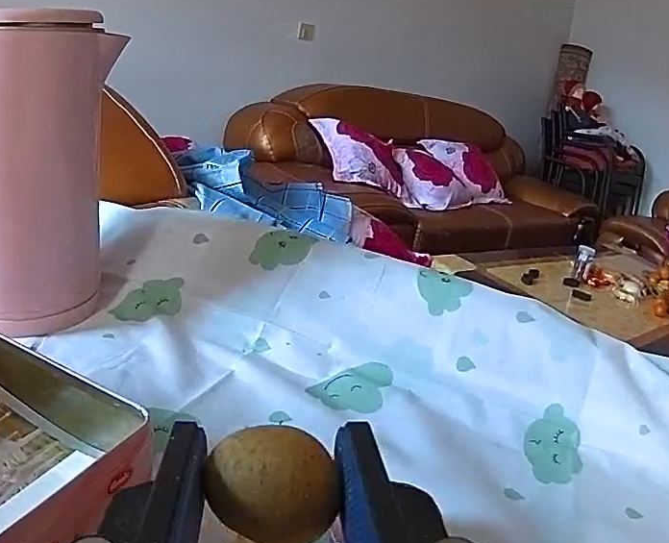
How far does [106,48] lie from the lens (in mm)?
368

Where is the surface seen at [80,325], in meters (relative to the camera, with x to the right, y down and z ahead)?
(-0.188, 0.040, 0.408)

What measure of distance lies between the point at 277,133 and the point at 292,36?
2.079ft

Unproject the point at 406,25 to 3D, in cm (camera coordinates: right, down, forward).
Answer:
(44.4, -143.2, 323.4)

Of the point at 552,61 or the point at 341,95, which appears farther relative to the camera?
the point at 552,61

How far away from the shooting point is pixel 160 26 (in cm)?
239.4

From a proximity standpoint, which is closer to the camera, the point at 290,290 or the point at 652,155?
the point at 290,290

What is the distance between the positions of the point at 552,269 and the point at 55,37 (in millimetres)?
1851

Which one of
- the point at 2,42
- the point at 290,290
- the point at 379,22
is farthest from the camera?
the point at 379,22

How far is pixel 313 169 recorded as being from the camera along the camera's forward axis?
246.8 cm

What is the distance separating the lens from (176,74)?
2525 millimetres

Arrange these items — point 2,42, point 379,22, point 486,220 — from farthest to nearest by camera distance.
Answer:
point 379,22, point 486,220, point 2,42

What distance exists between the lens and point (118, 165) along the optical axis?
126.5cm

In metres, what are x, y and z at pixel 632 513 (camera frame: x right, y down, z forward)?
(0.191, 0.148, 0.314)

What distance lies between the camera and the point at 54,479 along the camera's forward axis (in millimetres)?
256

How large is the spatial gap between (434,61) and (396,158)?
1.114m

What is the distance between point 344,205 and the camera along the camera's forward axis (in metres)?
1.676

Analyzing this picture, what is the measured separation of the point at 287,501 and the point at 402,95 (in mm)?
3245

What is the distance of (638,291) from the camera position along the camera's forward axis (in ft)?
6.025

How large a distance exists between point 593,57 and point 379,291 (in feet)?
14.809

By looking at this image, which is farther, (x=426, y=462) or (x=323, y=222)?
(x=323, y=222)

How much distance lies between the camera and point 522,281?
176.6 cm

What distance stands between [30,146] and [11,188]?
32 millimetres
